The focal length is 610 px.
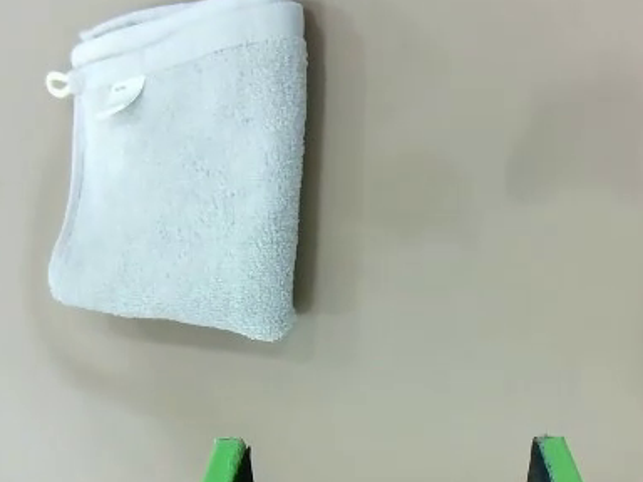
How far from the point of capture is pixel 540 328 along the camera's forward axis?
0.833ft

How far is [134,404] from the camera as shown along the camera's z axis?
0.403 metres

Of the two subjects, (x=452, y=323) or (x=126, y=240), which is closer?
(x=452, y=323)

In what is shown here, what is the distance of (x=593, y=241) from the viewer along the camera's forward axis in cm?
23.9

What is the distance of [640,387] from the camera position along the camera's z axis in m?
0.231

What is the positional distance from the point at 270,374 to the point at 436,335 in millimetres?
104

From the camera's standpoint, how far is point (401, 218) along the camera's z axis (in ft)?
0.935

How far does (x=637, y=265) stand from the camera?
0.230 meters

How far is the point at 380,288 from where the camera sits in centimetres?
29.4

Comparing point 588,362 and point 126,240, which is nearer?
point 588,362

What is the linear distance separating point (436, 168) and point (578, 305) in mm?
89

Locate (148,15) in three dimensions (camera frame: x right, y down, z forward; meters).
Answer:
(-0.108, -0.141, 0.351)

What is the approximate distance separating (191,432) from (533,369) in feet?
0.739

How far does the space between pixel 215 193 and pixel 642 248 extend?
209 millimetres

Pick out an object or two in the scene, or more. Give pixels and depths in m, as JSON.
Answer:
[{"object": "towel", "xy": [186, 163], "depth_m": 0.329}]

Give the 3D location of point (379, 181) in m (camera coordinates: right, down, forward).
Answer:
(0.027, -0.029, 0.290)

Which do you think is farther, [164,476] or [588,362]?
[164,476]

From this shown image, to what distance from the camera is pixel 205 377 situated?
0.363 meters
